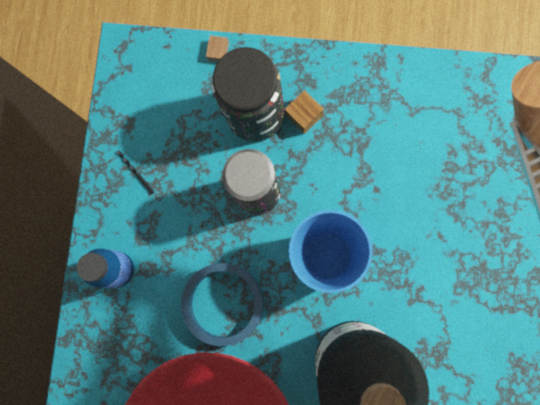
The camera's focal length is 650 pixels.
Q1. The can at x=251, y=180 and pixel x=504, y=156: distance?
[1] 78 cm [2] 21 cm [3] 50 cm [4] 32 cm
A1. 4

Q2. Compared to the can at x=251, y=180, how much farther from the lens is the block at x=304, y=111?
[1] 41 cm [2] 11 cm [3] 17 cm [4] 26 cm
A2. 2

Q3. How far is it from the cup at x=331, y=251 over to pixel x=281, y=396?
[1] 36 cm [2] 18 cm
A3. 2

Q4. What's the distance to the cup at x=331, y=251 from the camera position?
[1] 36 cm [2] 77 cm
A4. 2

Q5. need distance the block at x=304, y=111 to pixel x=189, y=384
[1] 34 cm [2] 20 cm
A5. 1

